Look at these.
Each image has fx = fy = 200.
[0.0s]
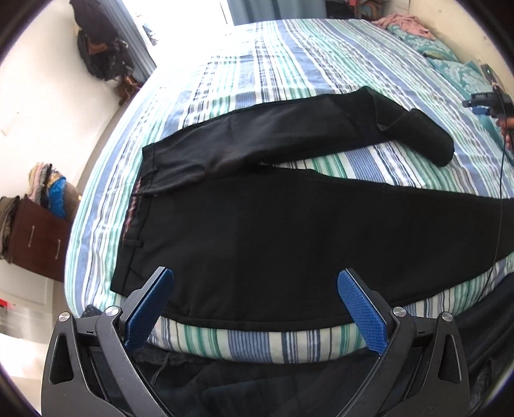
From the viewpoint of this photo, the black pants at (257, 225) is 269 mm away.
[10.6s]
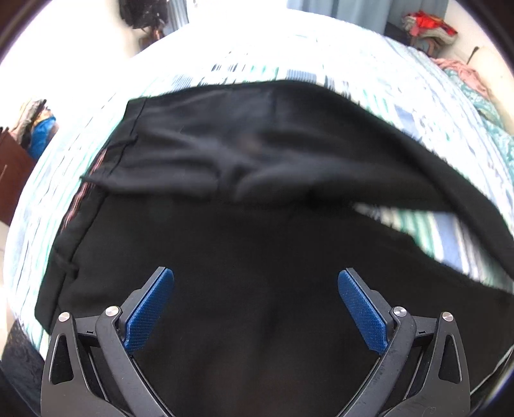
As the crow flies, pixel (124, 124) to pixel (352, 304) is 304 mm.
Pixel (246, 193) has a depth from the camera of 140 mm.
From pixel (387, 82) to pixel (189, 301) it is 554 mm.
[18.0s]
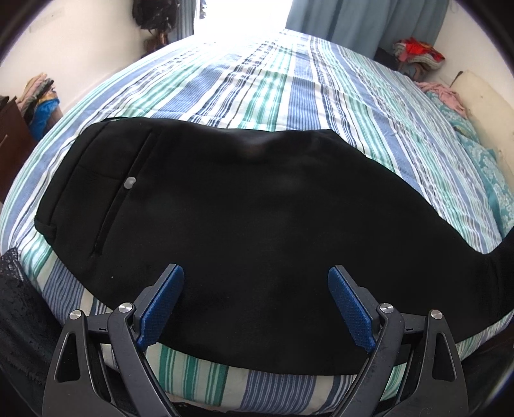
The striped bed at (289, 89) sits 342 mm from the camera.
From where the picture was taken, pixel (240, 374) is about 103 mm away.
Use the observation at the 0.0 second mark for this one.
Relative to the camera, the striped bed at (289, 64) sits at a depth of 518 mm.
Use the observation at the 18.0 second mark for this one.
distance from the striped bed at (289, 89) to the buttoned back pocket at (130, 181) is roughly 345 mm
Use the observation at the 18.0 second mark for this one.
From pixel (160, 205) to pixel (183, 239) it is 35 mm.
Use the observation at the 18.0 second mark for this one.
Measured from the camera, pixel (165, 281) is 95 mm away.
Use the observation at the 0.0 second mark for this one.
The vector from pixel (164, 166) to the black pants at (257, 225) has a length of 244 mm.
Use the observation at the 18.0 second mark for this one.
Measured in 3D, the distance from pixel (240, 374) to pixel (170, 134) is 211 mm.
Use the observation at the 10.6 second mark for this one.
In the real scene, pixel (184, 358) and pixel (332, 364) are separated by 97 mm, point to point.
